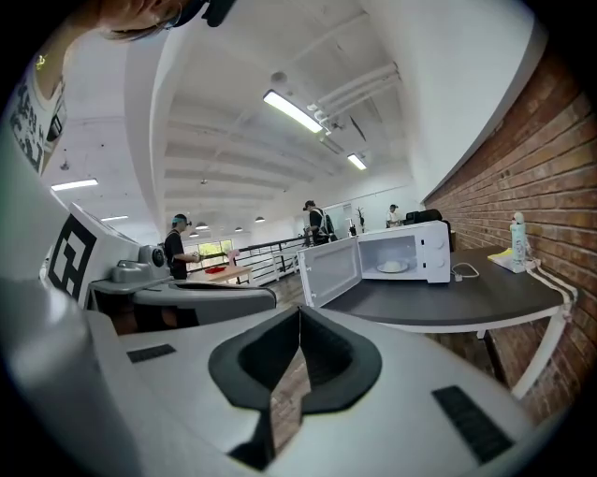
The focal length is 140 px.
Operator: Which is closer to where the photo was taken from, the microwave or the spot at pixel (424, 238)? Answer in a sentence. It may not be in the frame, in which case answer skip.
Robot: That's the spot at pixel (424, 238).
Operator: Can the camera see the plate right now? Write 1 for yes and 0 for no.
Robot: 1
